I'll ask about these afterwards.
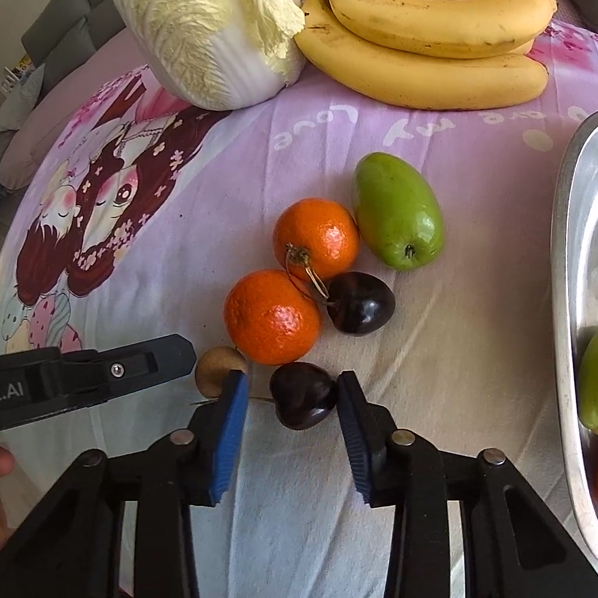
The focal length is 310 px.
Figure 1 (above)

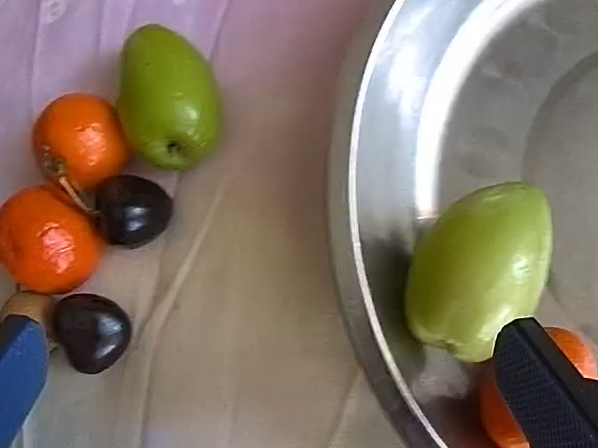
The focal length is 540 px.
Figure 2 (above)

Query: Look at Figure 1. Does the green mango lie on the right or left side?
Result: Right
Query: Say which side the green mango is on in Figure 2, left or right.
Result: Right
